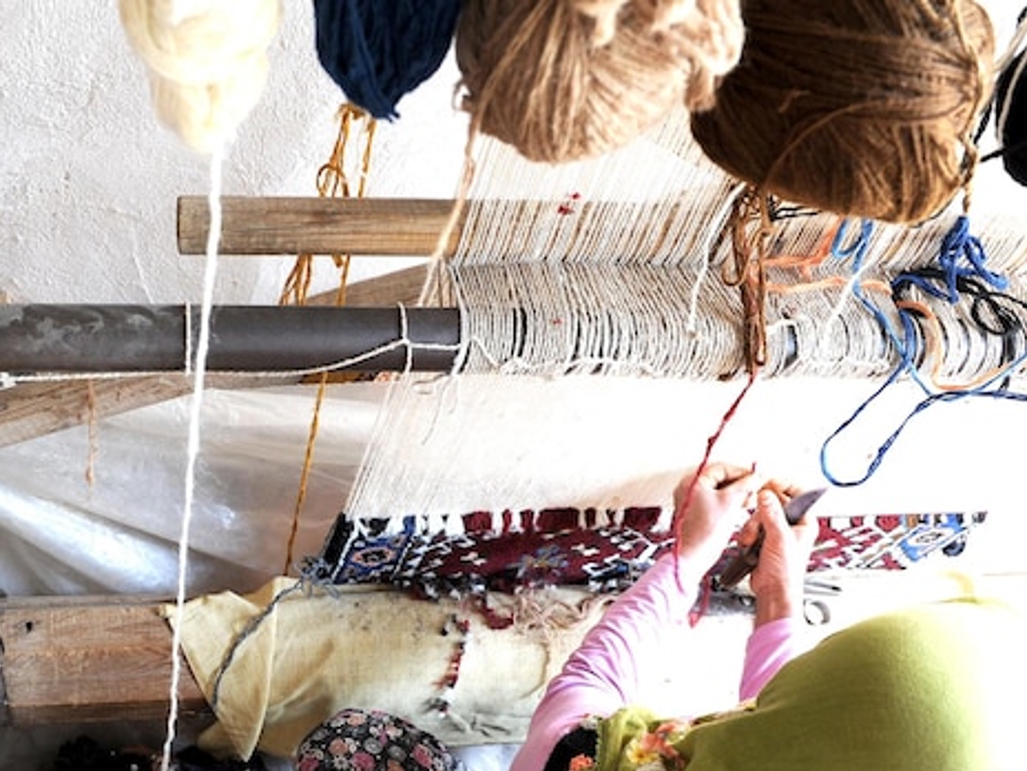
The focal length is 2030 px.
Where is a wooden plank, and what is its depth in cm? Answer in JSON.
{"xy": [34, 667], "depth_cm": 212.1}
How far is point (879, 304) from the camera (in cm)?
185.4
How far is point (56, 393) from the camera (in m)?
1.91
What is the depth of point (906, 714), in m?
1.51
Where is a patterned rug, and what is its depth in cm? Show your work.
Position in the image: (594, 548)
Endpoints: (322, 554), (979, 521)
Size in pixels = √((979 - 322)² + (554 - 521)²) = 658 px
True size ≈ 72.2 cm
Depth = focal length × true size / size in pixels = 2030 × 72.2 / 658 = 222.7 cm
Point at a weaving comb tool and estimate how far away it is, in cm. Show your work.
Position in the image: (755, 550)
Endpoints: (720, 586), (817, 488)
Size in pixels = √((817 - 720)² + (586 - 488)²) = 138 px
True size ≈ 14.6 cm
Depth = focal length × true size / size in pixels = 2030 × 14.6 / 138 = 214.8 cm
